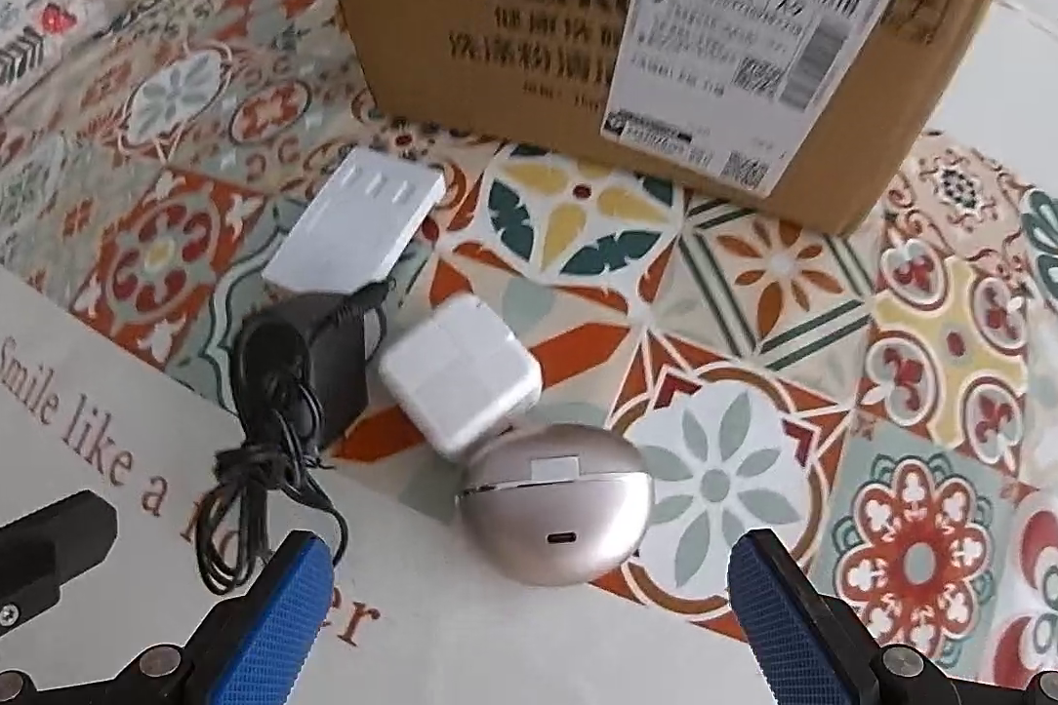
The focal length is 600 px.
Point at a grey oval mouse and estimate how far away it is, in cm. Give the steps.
Position in the image: (556, 500)
Edges: (457, 505), (651, 505)
Size in the image = 651 - 457 = 194 px
Physical size ~ 6.2 cm
Distance from the camera = focal length * physical size / size in the image = 600 * 6.2 / 194 = 19.2 cm
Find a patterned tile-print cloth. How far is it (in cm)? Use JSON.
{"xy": [996, 435], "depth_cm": 20.7}
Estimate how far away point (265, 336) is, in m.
0.171
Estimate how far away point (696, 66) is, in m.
0.187
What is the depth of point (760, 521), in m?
0.204
